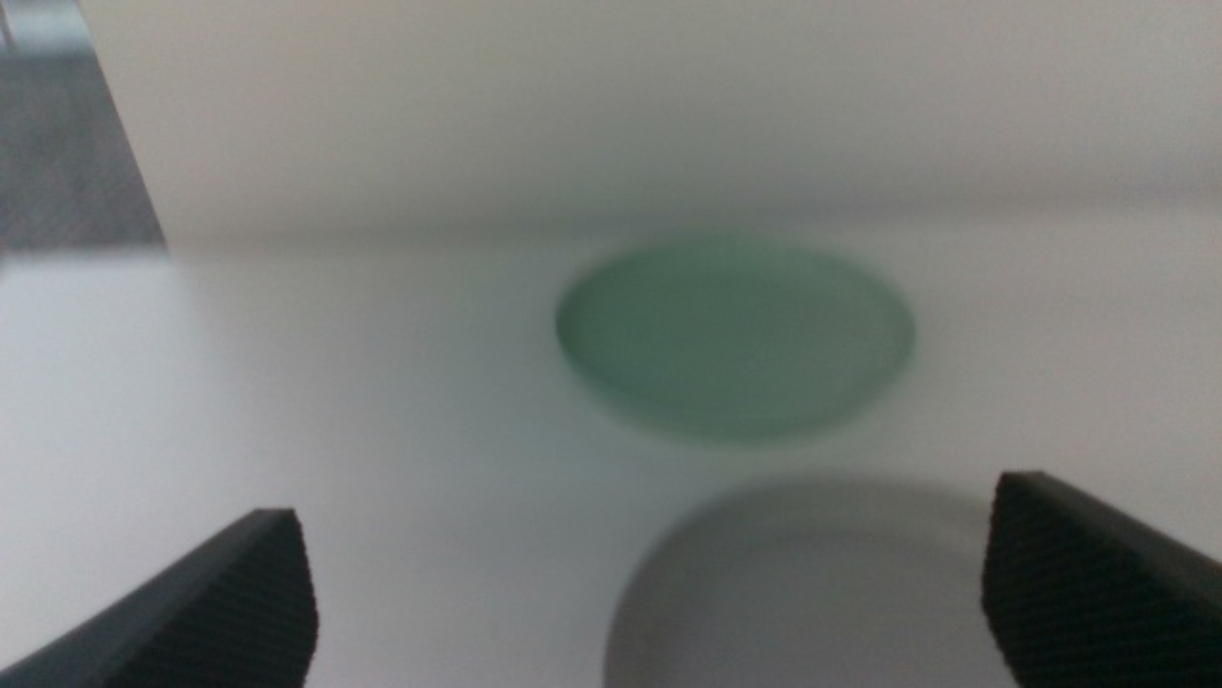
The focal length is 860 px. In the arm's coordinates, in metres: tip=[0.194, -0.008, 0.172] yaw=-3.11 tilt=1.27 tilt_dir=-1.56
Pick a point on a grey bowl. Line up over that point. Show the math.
Grey bowl: pixel (802, 593)
Where the gripper would land: below the picture
Gap right in the picture ~ 0.072 m
Gap up in the picture ~ 0.122 m
Picture right, in the arm's axes = (cos(yaw), sin(yaw)) = (cos(-3.11), sin(-3.11)) = (-1.000, -0.032)
Picture up, in the arm's axes = (-sin(yaw), cos(yaw)) = (0.032, -1.000)
Move = gap right * picture right + gap up * picture up = 0.072 * (-1.000, -0.032) + 0.122 * (0.032, -1.000) = (-0.068, -0.124) m
New position = tip + move = (0.194, -0.008) + (-0.068, -0.124) = (0.126, -0.132) m
Length of the move = sqrt((-0.068)**2 + (-0.124)**2) = 0.141 m
Lined up to begin with (within 0.02 m)? 0.141 >= 0.02, so no
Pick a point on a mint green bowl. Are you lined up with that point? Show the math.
Mint green bowl: pixel (736, 339)
Where the gripper would land: below the picture
Gap right in the picture ~ 0.069 m
Gap up in the picture ~ 0.284 m
Picture right, in the arm's axes = (cos(yaw), sin(yaw)) = (cos(-3.11), sin(-3.11)) = (-1.000, -0.032)
Picture up, in the arm's axes = (-sin(yaw), cos(yaw)) = (0.032, -1.000)
Move = gap right * picture right + gap up * picture up = 0.069 * (-1.000, -0.032) + 0.284 * (0.032, -1.000) = (-0.060, -0.286) m
New position = tip + move = (0.194, -0.008) + (-0.060, -0.286) = (0.134, -0.294) m
Length of the move = sqrt((-0.060)**2 + (-0.286)**2) = 0.292 m
Lined up (within 0.02 m)? 0.292 >= 0.02, so no
